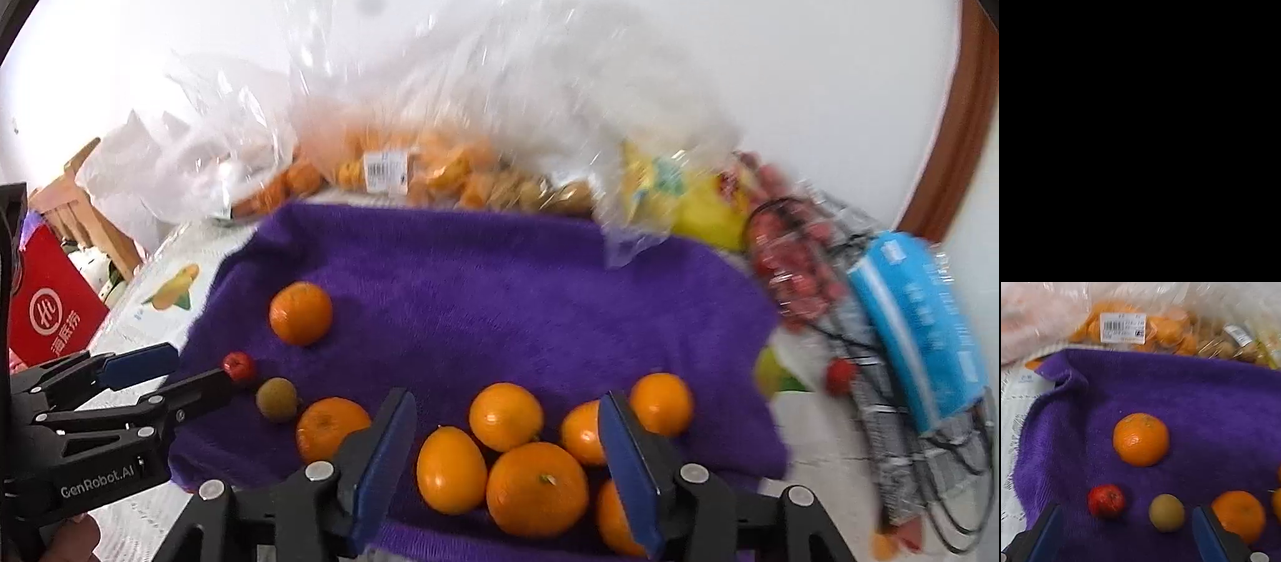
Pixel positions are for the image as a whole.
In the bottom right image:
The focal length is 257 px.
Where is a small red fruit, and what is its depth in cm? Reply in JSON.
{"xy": [1106, 500], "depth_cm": 16.3}
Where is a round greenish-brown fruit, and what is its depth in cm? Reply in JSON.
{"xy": [1166, 513], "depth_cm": 16.3}
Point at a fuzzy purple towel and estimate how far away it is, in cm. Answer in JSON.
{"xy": [1215, 412], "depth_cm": 25.4}
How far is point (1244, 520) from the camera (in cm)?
15.3
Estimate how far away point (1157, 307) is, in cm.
26.4
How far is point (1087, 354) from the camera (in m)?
0.231
